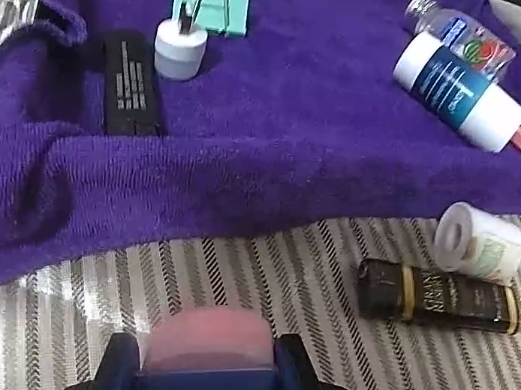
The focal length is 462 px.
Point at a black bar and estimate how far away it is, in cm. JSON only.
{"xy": [134, 84], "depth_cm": 18.5}
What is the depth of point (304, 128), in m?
0.202
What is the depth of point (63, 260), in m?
0.152
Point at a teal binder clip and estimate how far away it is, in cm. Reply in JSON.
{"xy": [216, 9], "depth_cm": 23.1}
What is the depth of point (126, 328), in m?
0.144
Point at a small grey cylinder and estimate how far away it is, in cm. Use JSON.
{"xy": [180, 50], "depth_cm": 19.1}
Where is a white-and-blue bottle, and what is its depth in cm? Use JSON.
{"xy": [460, 92], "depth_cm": 20.6}
